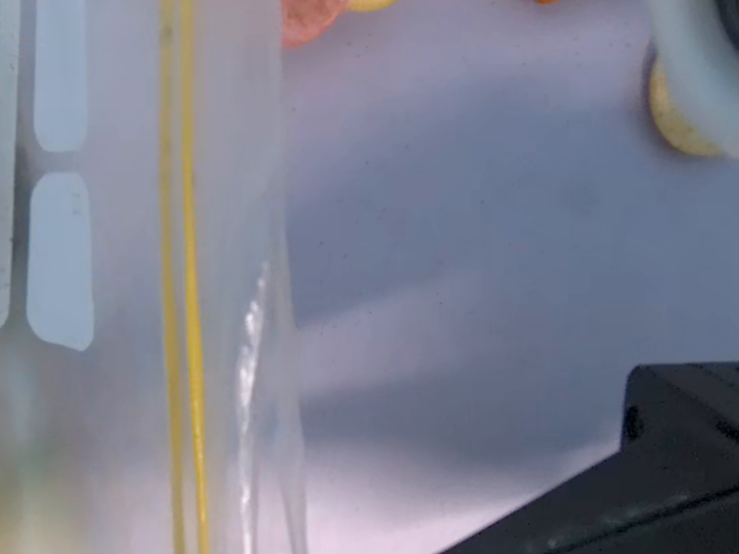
please estimate depth for the surface at (401, 34)
16.2 cm
Let me know the depth of the surface at (723, 56).
8.8 cm
Which sits in front relative to the camera, the surface at (667, 530) or the surface at (473, 419)?
The surface at (667, 530)
Is the surface at (628, 152) nearer than 8 cm to the camera or not?
Nope
What's the z-distance of the surface at (633, 511) from the camera?
9.9 cm
